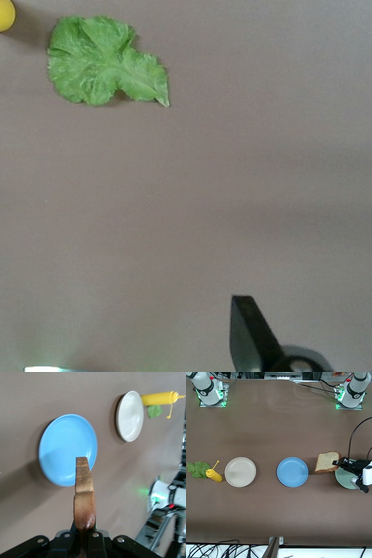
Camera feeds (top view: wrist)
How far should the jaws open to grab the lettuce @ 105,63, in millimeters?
101 millimeters or so.
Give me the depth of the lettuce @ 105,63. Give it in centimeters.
Estimated at 54.6 centimeters.
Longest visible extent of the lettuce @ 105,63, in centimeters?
Approximately 14.5 centimeters.
